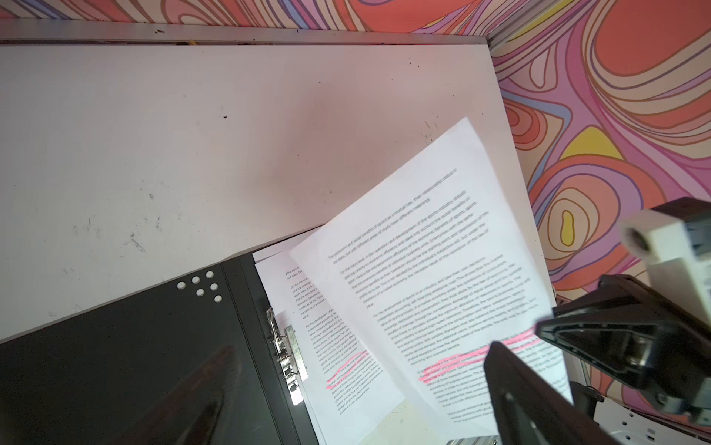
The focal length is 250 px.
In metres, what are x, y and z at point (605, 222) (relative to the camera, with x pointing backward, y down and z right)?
(-0.607, 0.009, 0.609)

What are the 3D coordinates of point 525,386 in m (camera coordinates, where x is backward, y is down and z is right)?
(-0.073, 0.046, 0.049)

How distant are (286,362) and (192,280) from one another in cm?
15.5

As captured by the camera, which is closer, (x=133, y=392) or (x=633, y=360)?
(x=633, y=360)

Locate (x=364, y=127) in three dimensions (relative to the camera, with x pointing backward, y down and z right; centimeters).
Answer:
(-43.8, -14.9, 1.3)

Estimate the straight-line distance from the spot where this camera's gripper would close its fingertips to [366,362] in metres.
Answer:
0.34

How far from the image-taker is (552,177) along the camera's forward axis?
67.3 cm

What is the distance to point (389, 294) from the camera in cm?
25.8

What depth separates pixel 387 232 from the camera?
238mm

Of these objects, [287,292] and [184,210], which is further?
[287,292]

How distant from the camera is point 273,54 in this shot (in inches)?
14.63

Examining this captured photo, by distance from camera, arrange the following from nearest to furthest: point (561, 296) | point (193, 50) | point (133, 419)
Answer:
point (133, 419), point (193, 50), point (561, 296)

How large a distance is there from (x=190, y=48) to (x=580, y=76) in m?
0.78

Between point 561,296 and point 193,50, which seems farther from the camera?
point 561,296

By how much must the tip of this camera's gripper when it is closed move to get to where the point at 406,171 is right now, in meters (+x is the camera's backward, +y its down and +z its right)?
(-0.128, -0.090, 0.045)

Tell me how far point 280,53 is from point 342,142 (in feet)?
0.50

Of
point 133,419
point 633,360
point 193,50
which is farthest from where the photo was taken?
point 193,50

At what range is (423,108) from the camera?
1.690 ft

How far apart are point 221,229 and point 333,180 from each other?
0.17 m

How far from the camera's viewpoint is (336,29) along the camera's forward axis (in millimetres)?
444

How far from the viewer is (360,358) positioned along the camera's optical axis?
389 mm

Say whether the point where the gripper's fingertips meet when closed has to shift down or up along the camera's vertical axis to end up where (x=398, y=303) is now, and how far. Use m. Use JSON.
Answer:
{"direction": "down", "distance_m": 0.032}

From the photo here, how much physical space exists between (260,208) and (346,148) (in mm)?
168

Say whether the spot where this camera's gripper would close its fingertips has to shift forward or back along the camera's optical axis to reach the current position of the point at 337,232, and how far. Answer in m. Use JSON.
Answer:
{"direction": "forward", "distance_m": 0.152}

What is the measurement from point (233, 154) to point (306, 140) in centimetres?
10.7

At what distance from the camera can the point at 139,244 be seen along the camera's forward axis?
27.6 cm

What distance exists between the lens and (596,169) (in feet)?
1.95
